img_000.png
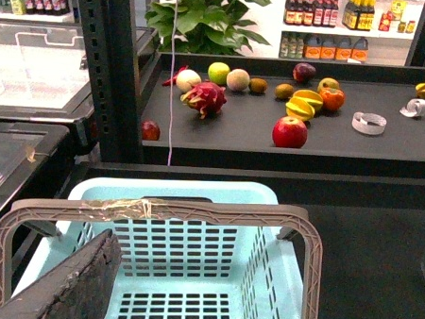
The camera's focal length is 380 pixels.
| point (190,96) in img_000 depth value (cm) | 118.0 |
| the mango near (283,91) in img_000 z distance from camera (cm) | 137.4 |
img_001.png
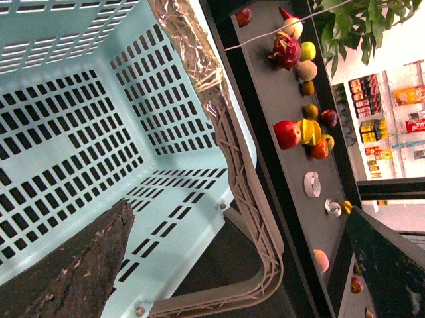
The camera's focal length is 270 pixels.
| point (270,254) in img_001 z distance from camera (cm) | 17.5 |
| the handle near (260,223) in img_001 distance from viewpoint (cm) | 16.7 |
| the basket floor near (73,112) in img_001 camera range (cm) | 38.8 |
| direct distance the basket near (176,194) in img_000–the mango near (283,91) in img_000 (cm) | 91.7 |
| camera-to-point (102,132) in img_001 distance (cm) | 42.0 |
